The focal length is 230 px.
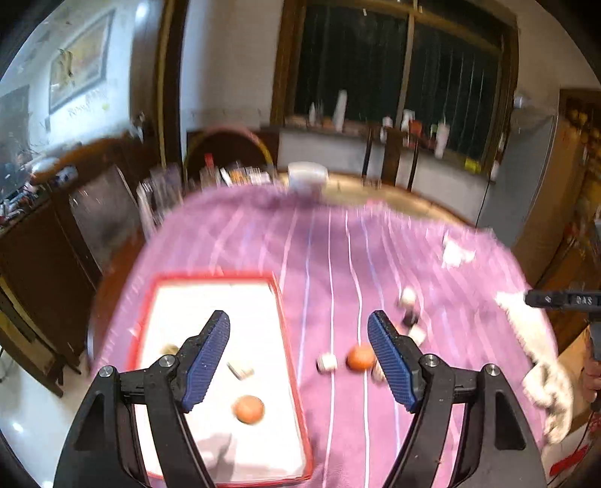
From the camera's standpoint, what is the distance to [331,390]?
0.803 feet

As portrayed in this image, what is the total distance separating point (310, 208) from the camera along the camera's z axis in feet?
1.905

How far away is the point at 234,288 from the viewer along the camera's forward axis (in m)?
0.361

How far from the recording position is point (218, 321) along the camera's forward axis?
0.101 metres

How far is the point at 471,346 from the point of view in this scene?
29.3cm

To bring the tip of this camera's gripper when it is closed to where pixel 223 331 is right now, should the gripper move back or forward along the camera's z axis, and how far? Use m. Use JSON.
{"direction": "back", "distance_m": 0.027}

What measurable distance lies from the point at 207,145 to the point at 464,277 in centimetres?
183.8

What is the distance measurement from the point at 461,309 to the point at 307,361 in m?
0.302

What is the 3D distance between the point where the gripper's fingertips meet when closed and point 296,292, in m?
0.240

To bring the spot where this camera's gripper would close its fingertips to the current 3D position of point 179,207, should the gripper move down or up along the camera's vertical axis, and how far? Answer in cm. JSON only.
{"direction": "up", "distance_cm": 12.8}

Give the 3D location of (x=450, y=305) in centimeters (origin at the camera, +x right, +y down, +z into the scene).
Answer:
(28.5, 9.9, 35.9)

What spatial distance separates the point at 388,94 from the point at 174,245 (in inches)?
66.22

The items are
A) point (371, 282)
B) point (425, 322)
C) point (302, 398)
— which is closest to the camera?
point (302, 398)

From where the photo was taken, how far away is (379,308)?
354 mm

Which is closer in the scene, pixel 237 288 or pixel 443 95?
pixel 237 288

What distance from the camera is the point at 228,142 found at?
61.29 inches

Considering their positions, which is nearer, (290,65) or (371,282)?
(371,282)

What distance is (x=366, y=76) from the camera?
1.242 meters

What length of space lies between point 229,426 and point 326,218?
0.492 metres

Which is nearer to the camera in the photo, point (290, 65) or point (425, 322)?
point (425, 322)

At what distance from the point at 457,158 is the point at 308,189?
1.576 m

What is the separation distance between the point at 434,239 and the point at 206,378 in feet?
2.089

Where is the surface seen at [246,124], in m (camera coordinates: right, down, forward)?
(-0.390, -0.958, 1.504)

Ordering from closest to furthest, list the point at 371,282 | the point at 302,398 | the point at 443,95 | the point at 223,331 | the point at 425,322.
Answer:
1. the point at 223,331
2. the point at 302,398
3. the point at 425,322
4. the point at 371,282
5. the point at 443,95

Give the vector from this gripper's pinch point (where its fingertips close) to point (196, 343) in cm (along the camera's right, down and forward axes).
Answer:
(-4.2, 0.3, -4.8)

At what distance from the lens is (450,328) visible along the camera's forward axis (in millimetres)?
322

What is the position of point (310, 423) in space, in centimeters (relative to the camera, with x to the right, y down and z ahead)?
(1.3, 19.3, 20.9)
